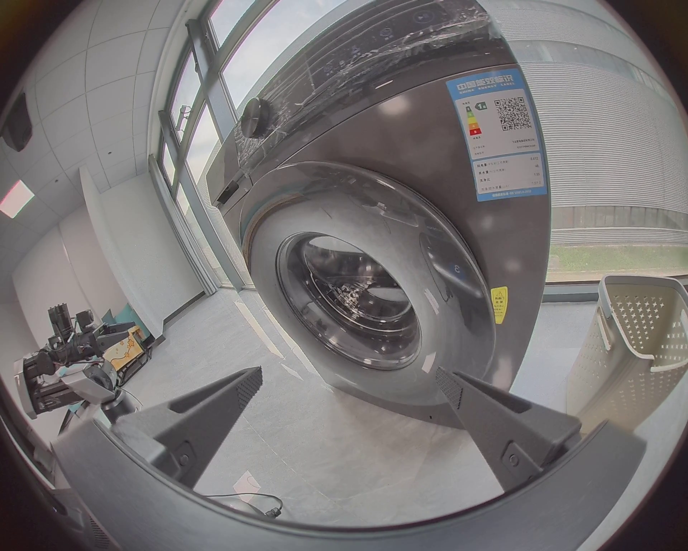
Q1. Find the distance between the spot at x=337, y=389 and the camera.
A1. 66.7 cm

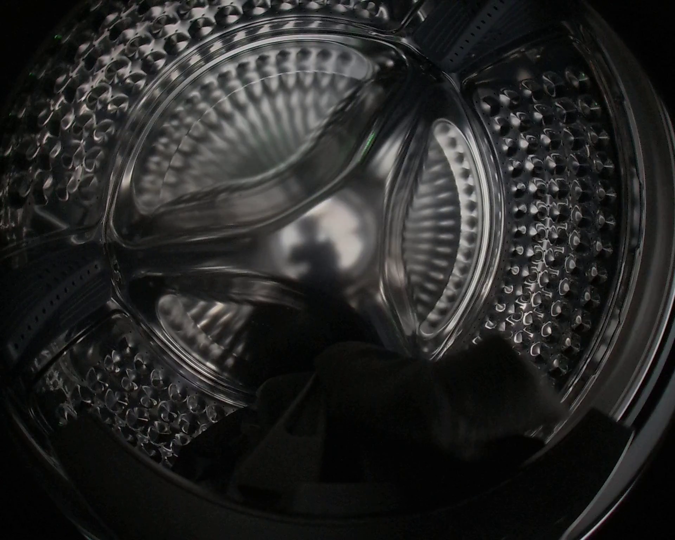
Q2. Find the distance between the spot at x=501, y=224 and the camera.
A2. 20.2 cm

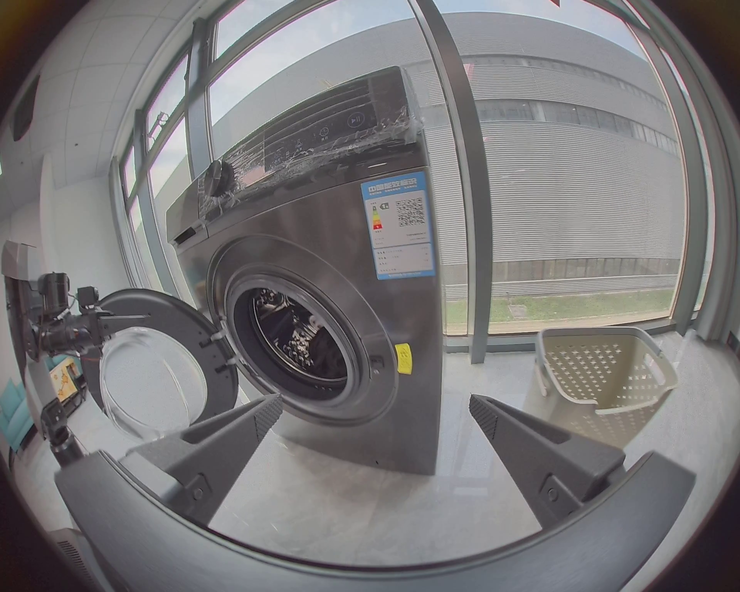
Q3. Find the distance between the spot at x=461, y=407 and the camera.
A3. 63.9 cm

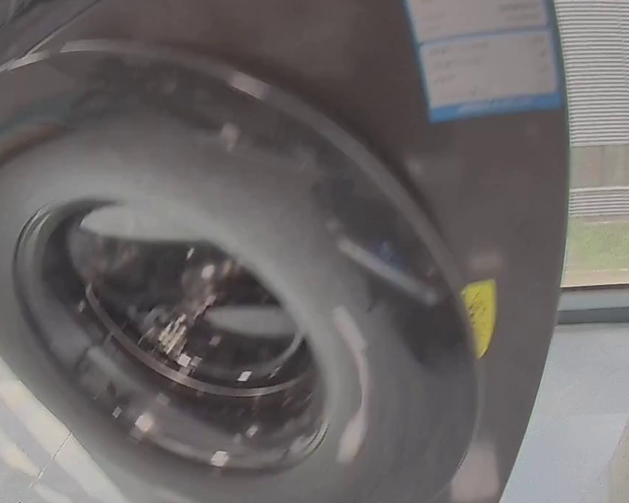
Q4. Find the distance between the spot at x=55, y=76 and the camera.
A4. 19.5 cm

